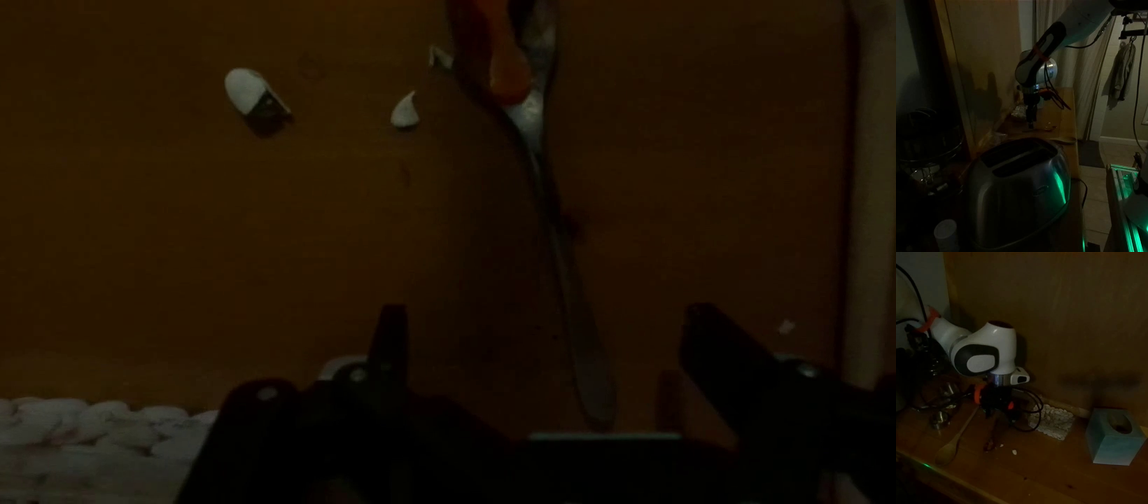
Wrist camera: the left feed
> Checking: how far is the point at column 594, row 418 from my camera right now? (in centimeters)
19.8
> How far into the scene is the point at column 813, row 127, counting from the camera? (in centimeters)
17.1
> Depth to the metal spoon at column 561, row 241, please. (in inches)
7.1
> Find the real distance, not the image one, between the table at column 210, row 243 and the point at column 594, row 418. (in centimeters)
15.6
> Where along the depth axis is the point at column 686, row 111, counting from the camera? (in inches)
6.7
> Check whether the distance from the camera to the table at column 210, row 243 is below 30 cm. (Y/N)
Y
